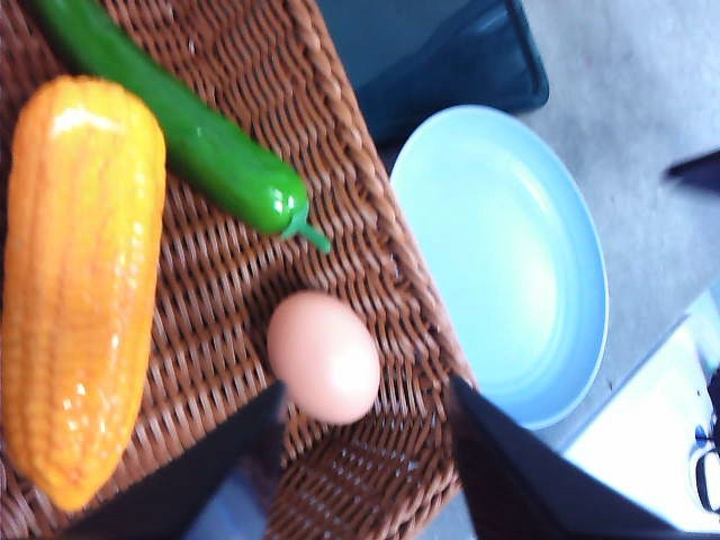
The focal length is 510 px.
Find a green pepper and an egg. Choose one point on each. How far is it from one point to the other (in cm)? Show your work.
Green pepper: pixel (191, 141), depth ≈ 20.8 cm
Egg: pixel (324, 357), depth ≈ 21.0 cm
Difference across the image ≈ 10.3 cm
Depth difference = 21.0 − 20.8 = 0.2 cm
Total distance = √(difference across the image² + depth difference²) = √(10.3² + 0.2²) = 10.3 cm
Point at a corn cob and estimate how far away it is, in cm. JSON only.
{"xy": [80, 282], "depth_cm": 15.9}
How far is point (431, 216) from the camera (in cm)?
32.3
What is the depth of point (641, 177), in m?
0.494
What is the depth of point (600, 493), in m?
0.076
